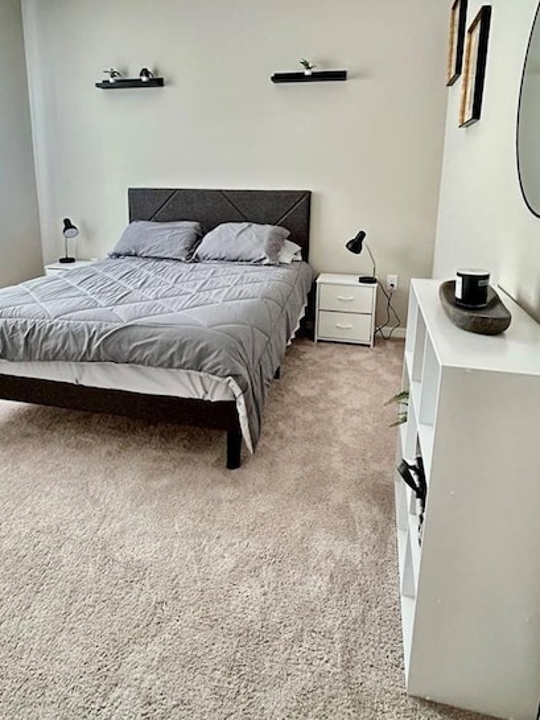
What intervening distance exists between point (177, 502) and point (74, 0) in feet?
12.8

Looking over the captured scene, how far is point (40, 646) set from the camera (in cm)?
143

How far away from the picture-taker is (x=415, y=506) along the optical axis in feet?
5.03

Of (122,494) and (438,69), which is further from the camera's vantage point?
(438,69)

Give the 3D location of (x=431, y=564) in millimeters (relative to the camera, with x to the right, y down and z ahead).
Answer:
(376, 464, 1231)

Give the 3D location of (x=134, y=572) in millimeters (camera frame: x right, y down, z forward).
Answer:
(-445, 666, 1660)

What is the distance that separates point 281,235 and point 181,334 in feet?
5.64

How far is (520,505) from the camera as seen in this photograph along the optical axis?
114 cm

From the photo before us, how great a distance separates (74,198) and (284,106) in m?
2.01

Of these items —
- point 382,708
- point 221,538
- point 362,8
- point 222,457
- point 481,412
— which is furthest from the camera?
point 362,8

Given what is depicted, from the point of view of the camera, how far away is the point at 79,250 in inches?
163

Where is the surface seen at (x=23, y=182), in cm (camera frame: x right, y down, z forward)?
(-211, -152, 377)

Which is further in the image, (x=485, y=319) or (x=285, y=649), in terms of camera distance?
(x=285, y=649)

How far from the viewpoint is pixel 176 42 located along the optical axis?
3318 mm

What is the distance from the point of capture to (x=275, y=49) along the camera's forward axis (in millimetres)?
3203

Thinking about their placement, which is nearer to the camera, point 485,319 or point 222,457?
point 485,319

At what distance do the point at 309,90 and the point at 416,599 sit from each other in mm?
3252

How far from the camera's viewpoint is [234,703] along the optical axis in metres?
1.32

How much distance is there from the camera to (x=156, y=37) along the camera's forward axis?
3.33 metres

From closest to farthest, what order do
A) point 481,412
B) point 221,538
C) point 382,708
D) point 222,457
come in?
1. point 481,412
2. point 382,708
3. point 221,538
4. point 222,457

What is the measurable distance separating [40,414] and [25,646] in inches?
52.1

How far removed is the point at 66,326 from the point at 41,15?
3.16 m

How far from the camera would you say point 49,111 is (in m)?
3.71
